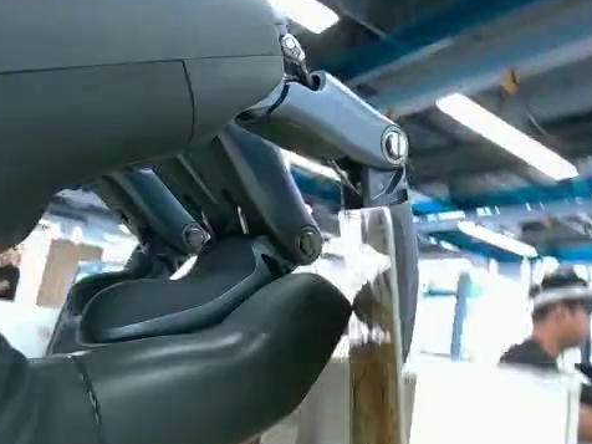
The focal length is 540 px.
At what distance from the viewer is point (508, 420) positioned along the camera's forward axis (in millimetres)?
430

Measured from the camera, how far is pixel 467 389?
15.85 inches

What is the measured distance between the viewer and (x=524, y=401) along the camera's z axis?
1.446 ft

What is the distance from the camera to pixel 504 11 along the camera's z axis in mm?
2439

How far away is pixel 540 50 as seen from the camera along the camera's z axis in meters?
2.704

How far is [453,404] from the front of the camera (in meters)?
0.394

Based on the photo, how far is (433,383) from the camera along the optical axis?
383 millimetres

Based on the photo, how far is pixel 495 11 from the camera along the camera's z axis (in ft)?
8.101

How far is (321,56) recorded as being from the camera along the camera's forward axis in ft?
11.954
